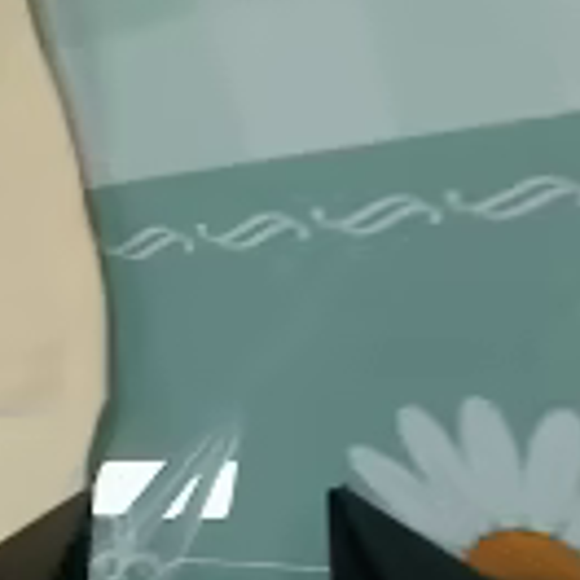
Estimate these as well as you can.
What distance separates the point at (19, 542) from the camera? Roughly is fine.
16 cm.
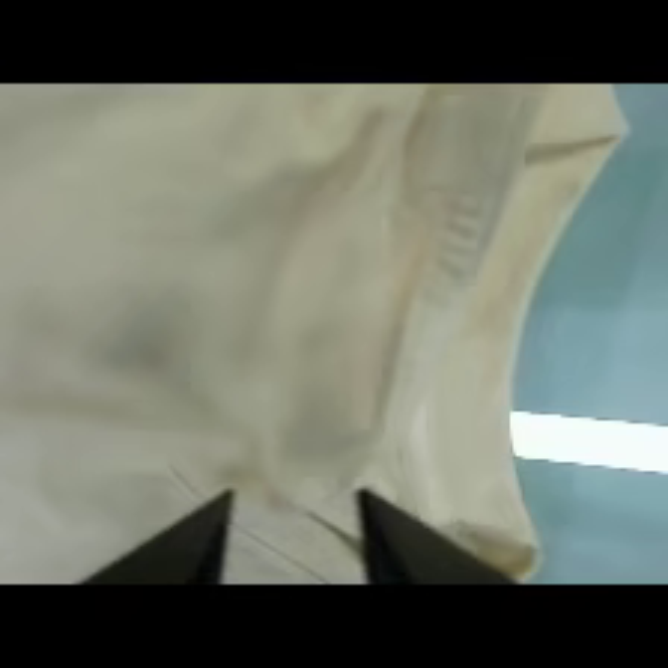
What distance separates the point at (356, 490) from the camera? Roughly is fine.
22 cm.
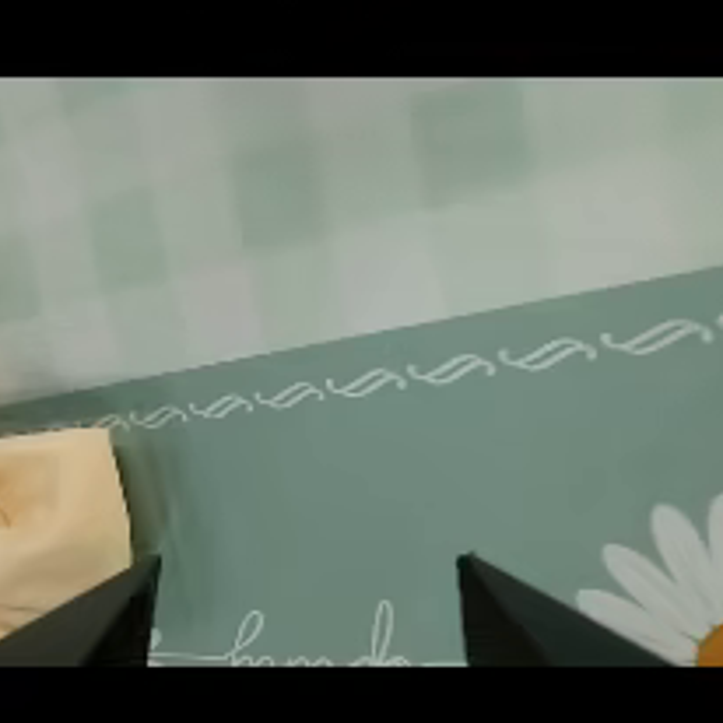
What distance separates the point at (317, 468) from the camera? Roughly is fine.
33 cm.
